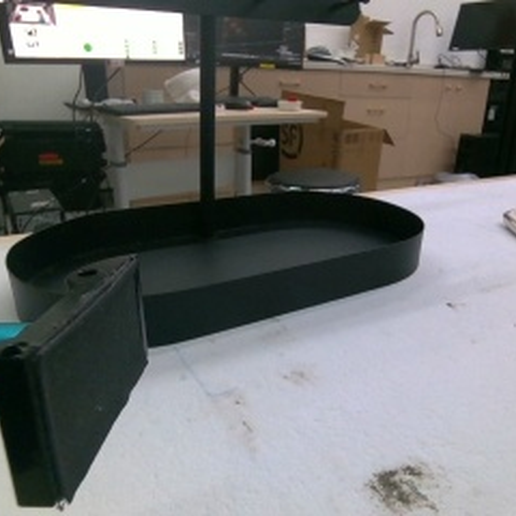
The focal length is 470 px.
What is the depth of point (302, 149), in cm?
242.0
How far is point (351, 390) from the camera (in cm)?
21.7
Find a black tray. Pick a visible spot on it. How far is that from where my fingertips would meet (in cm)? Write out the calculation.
Where the fingertips would meet: pixel (328, 288), depth ≈ 11.4 cm
Black tray: pixel (299, 250), depth ≈ 37.9 cm
Ahead = object depth − fingertip depth = 37.9 − 11.4 = 26.5 cm
Right of the fingertips ≈ 0.0 cm
Down from the fingertips ≈ -1.4 cm
Straight-line distance = √(ahead² + right² + down²) = √(26.5² + 0.0² + (-1.4)²) = 26.5 cm
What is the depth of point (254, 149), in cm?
245.1
